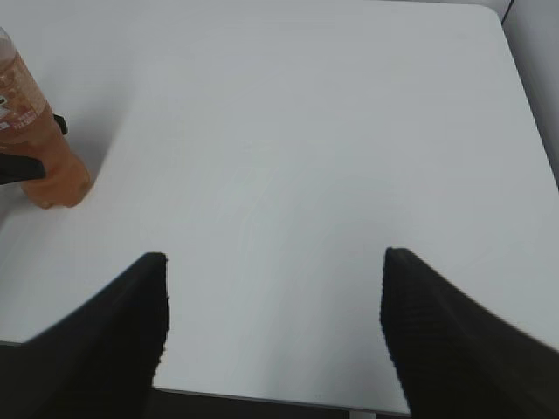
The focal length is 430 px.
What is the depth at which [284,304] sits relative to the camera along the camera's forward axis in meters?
0.401

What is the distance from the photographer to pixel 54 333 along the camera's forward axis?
80 millimetres

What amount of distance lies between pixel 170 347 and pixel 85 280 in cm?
11.4

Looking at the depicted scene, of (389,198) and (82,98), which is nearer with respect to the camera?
(389,198)

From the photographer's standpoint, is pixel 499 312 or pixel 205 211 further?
pixel 205 211

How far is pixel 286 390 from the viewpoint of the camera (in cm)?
36.0

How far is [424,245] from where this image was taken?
433 mm

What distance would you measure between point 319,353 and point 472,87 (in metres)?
0.400

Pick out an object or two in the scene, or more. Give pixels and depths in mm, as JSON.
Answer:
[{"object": "bottle", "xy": [43, 158], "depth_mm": 405}]

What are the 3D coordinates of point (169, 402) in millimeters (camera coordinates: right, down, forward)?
(-95, 177, 367)

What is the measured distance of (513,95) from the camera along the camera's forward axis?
0.555 meters

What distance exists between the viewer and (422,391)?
0.309 ft

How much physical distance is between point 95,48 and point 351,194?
430 mm

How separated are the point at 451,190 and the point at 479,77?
202 mm

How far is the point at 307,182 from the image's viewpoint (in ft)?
1.586

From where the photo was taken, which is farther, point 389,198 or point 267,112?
point 267,112

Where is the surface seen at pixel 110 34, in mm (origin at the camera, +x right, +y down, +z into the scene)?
(-253, -238, 640)

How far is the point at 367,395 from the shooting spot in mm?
358
